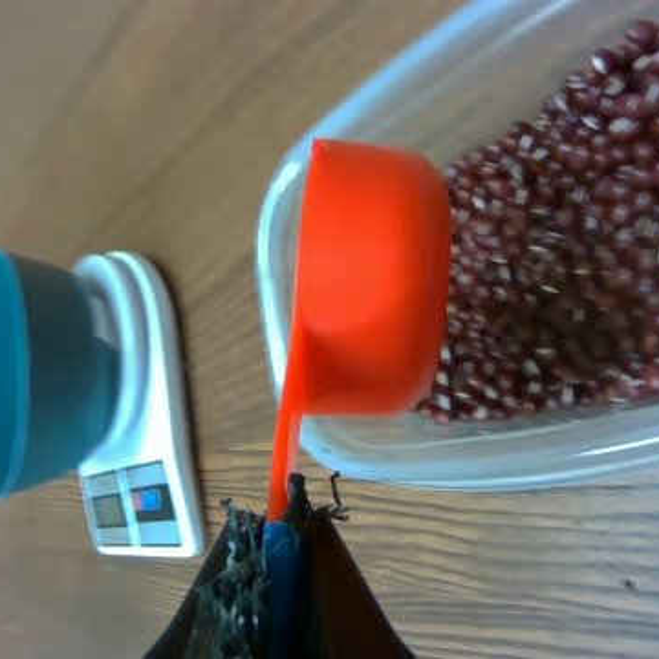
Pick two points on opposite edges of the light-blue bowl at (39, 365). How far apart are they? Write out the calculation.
True span ≈ 13.9 cm
Opposite edges: (42, 262), (42, 482)
Span in pixels = 482 − 262 = 220 px
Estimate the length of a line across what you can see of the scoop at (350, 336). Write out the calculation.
True span ≈ 3.1 cm
Opposite edges: (291, 329), (440, 347)
Span in pixels = √((440 − 291)² + (347 − 329)²) = 150 px
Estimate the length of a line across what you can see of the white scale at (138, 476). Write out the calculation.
True span ≈ 21.1 cm
Opposite edges: (108, 253), (148, 556)
Span in pixels = √((148 − 108)² + (556 − 253)²) = 306 px
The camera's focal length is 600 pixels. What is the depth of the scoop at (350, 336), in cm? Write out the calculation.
Distance from the camera = focal length × true span / span in pixels = 600 × 3.1 / 150 = 12.4 cm
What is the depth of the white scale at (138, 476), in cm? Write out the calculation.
Distance from the camera = focal length × true span / span in pixels = 600 × 21.1 / 306 = 41.4 cm
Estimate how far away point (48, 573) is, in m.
0.602
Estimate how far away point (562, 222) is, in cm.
17.8
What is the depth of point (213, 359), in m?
0.377
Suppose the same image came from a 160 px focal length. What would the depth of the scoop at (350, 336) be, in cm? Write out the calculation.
Distance from the camera = focal length × true span / span in pixels = 160 × 3.1 / 150 = 3.3 cm
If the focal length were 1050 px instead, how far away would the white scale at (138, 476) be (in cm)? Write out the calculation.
Distance from the camera = focal length × true span / span in pixels = 1050 × 21.1 / 306 = 72.4 cm
